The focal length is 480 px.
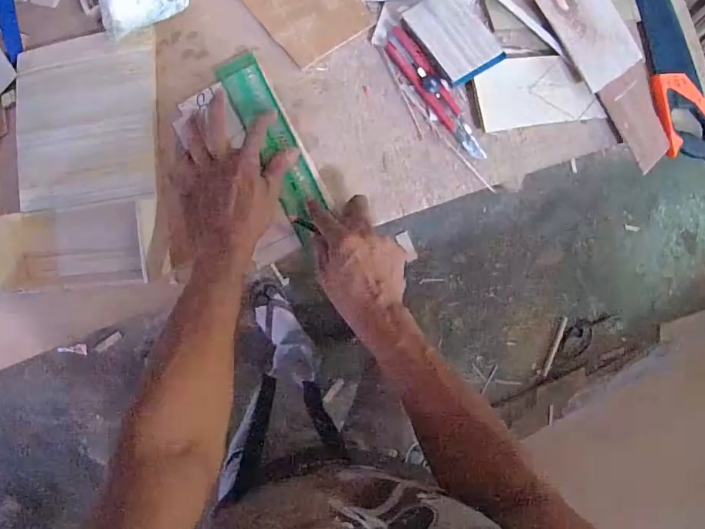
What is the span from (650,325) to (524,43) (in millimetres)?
1453

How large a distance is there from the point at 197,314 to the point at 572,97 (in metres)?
0.517

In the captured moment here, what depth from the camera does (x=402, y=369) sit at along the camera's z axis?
1.424 ft

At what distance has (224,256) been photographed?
0.429 metres

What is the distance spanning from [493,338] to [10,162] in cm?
134.3

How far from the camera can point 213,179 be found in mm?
468

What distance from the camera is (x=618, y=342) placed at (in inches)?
59.19

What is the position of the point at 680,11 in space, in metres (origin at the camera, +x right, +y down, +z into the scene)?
(0.534, -0.408, 0.544)

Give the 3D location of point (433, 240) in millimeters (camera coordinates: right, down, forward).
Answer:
(236, -69, 1373)

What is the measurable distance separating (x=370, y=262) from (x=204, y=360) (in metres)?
0.189

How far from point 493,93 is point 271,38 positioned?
26.8 centimetres

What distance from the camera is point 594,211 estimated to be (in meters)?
1.436

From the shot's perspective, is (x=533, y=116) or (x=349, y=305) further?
(x=533, y=116)

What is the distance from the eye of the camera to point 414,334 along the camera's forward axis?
0.442 m

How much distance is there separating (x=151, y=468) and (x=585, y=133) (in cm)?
61.2

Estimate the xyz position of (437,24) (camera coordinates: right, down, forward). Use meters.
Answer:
(0.100, -0.272, 0.484)

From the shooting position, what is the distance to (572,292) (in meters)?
1.466

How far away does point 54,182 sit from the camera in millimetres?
477

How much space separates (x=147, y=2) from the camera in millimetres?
422
